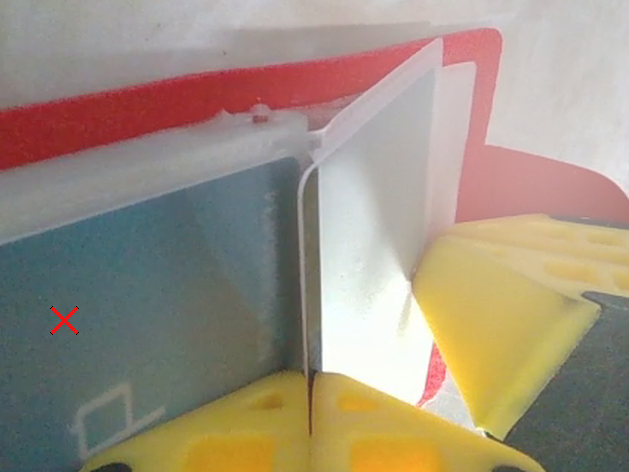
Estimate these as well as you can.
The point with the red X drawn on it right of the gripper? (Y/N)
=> N
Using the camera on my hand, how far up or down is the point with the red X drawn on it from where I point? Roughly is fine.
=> up 4 cm
